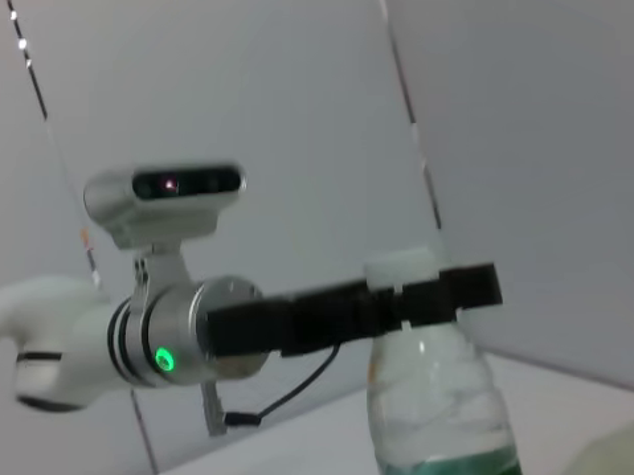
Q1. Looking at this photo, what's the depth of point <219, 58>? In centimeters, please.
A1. 89.6 cm

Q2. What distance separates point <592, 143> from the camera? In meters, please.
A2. 0.714 m

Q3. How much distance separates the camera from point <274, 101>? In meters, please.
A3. 0.921 m

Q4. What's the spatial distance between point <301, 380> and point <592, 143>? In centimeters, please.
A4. 43.8 cm

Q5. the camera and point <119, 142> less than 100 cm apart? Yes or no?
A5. yes

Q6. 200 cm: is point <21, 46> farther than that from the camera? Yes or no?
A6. no

